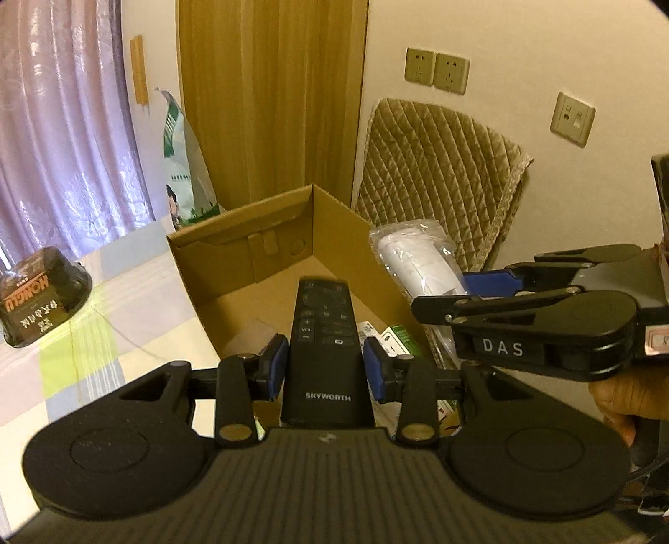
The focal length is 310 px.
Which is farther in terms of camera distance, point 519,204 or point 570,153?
point 519,204

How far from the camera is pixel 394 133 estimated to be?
0.710 metres

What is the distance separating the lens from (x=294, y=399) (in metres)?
0.123

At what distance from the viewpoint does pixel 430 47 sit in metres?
0.573

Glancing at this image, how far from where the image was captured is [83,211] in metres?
1.079

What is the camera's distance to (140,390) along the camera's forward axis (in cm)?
7.4

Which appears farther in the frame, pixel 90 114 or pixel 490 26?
pixel 90 114

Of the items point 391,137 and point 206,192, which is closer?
point 206,192

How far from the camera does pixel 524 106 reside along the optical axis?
487mm

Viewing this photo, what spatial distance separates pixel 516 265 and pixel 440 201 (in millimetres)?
542

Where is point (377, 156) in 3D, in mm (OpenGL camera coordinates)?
(130, 289, -773)

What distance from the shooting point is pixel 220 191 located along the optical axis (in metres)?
0.667

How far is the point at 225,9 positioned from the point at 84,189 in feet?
3.550

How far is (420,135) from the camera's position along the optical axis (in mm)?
664

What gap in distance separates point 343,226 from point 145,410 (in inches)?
14.16

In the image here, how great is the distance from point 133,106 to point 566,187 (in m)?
1.382

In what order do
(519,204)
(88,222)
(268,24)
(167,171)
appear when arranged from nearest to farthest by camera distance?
(167,171) < (268,24) < (519,204) < (88,222)

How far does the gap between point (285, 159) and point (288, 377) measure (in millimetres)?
699

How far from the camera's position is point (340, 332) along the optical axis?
15.9 cm

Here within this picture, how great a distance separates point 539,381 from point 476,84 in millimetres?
782

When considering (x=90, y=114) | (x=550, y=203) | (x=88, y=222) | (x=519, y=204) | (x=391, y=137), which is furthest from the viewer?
(x=88, y=222)

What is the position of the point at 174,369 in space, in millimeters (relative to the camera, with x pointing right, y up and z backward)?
(-48, -32, -87)

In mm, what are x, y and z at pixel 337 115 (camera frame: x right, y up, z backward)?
(26, 412, -778)
